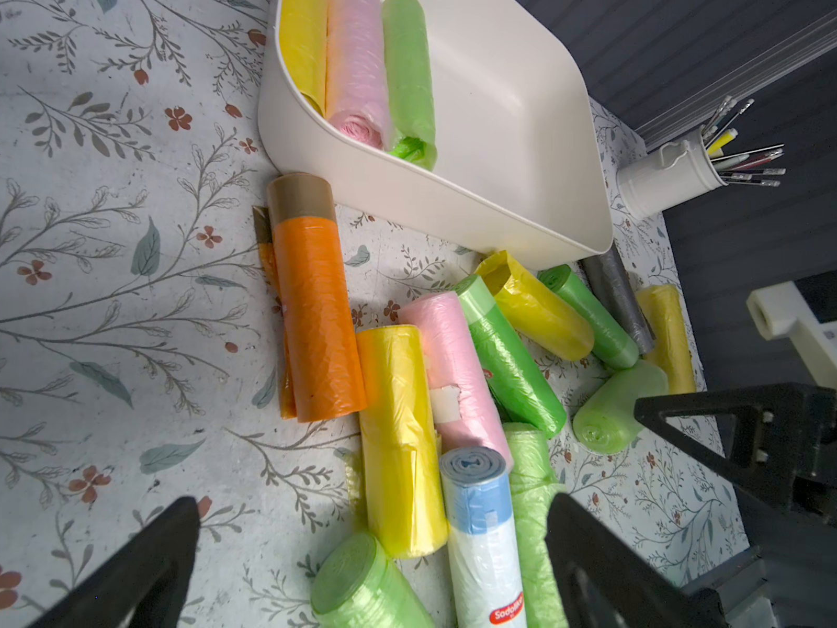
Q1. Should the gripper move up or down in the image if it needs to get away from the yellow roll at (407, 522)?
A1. up

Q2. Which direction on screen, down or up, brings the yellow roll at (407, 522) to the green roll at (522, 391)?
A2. up

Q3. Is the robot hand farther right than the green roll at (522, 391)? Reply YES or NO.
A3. NO.

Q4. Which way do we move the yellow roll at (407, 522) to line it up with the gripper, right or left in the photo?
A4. left

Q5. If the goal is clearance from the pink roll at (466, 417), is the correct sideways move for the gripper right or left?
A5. left

